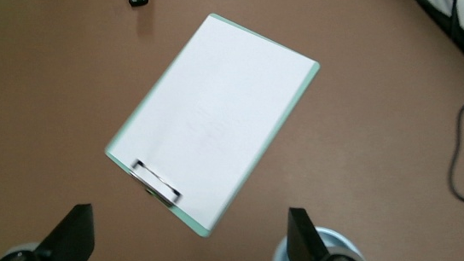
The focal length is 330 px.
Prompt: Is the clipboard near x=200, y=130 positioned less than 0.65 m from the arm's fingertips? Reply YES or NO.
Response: YES.

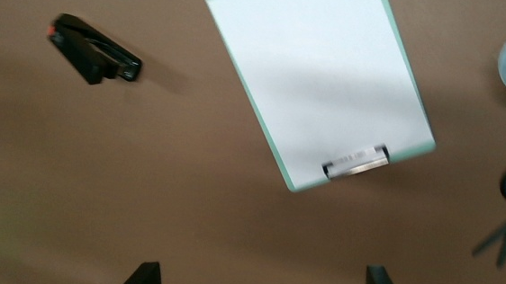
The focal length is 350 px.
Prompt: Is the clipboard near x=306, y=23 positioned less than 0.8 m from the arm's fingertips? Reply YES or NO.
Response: YES.

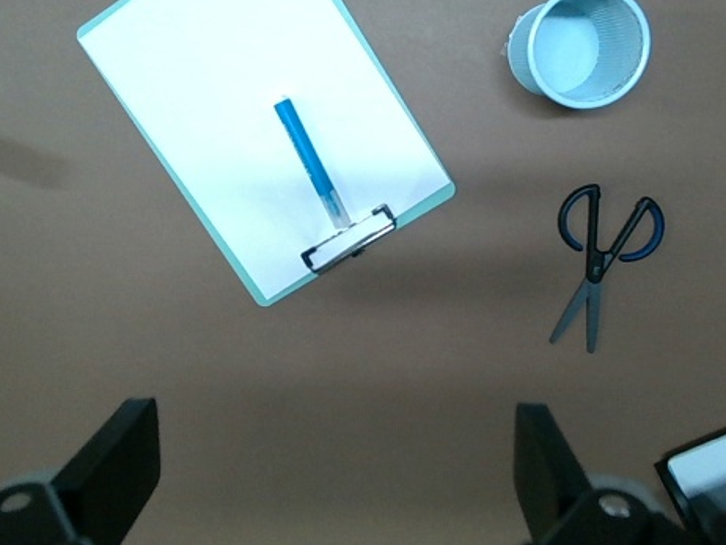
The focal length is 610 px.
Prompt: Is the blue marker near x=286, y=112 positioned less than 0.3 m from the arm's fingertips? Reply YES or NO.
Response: NO.

